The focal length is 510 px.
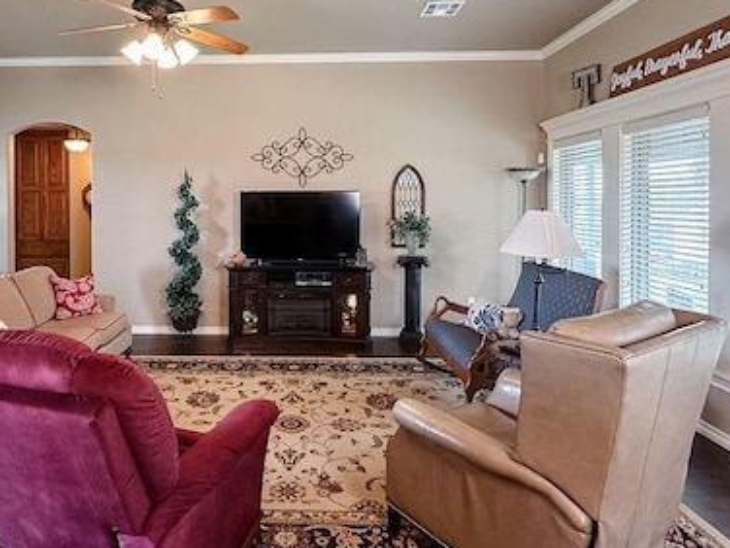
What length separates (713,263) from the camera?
138 inches

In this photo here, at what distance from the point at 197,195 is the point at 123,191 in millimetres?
833

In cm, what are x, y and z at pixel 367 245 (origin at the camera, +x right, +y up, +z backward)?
(-2, 34, -566)

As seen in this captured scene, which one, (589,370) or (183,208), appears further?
(183,208)

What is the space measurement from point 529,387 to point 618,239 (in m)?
3.08

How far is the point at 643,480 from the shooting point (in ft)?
6.17

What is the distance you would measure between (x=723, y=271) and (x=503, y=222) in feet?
8.21

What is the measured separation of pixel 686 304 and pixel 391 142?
3.00 meters

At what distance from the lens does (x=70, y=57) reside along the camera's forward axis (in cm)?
494

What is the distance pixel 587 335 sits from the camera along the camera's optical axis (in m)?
1.84

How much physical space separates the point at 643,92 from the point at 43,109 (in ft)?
18.7

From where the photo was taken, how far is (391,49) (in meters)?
5.22

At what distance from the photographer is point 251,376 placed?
14.3 ft

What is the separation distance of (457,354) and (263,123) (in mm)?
3212

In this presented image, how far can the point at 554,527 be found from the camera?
1.82m

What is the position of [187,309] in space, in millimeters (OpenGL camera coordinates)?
(-1914, -357, -5301)

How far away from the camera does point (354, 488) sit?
9.36 feet

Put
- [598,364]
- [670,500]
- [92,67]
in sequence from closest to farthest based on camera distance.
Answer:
[598,364], [670,500], [92,67]

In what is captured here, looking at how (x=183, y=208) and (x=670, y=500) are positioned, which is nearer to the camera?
(x=670, y=500)

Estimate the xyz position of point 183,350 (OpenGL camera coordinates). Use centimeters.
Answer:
(-182, -73, -497)

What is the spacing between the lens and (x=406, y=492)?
235cm

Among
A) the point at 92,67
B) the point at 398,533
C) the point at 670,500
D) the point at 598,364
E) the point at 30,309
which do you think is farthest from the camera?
the point at 92,67
